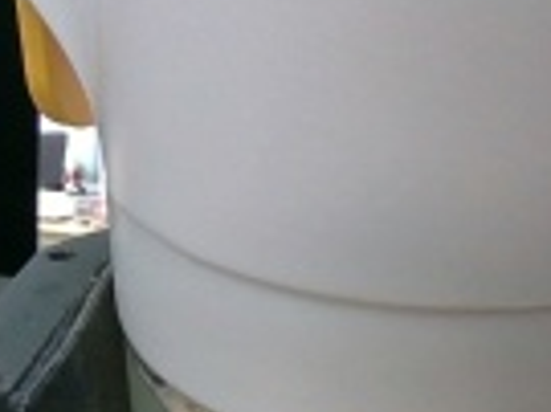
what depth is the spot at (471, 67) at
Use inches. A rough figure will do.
That's 2 in.
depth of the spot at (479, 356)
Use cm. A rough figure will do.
I'd estimate 6 cm.
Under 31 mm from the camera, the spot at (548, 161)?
No
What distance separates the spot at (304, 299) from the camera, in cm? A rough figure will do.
Roughly 6 cm.
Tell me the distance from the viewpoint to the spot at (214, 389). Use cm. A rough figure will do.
The camera is 7 cm from the spot at (214, 389).
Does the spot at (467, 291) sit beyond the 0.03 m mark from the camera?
Yes
